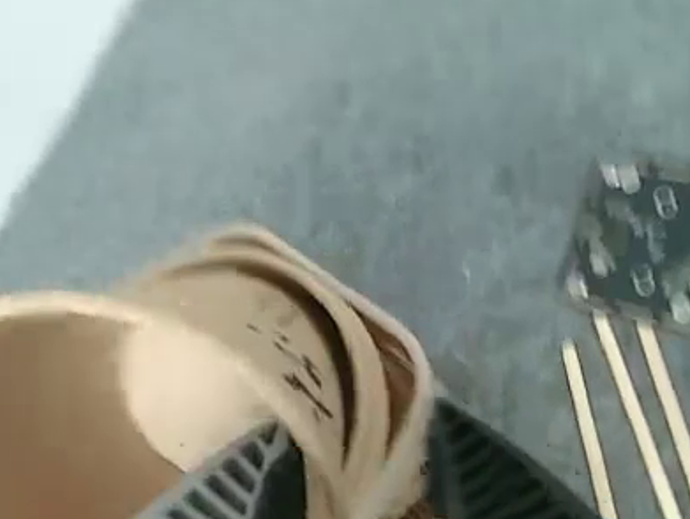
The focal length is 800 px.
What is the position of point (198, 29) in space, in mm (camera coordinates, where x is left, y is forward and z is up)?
(62, 350, 98)

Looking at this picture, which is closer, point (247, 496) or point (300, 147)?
point (247, 496)

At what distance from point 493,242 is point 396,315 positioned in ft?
0.15

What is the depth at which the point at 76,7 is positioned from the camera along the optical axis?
1.200 ft

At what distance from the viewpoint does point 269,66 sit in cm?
34.0

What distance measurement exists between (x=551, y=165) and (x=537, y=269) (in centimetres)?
4.1

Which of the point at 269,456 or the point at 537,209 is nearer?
the point at 269,456

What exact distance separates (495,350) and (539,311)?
0.02 meters

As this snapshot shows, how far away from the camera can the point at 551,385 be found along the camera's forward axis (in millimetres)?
292

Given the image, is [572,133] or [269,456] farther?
[572,133]

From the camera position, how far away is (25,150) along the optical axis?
35.7 cm

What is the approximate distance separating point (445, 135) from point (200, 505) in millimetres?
236

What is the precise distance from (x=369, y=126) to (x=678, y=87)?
0.385 ft

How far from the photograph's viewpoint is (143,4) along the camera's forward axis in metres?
0.36

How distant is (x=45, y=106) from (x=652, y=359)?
27.2cm

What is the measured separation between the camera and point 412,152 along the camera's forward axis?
1.049ft

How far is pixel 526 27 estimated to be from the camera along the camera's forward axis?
32.0cm

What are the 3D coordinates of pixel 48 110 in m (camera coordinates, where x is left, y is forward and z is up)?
(0.129, 0.359, 0.065)

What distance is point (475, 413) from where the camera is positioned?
0.29 m

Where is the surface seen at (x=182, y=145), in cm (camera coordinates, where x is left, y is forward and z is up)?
(6.8, 34.1, 4.7)

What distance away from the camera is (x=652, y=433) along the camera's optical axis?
11.03 inches
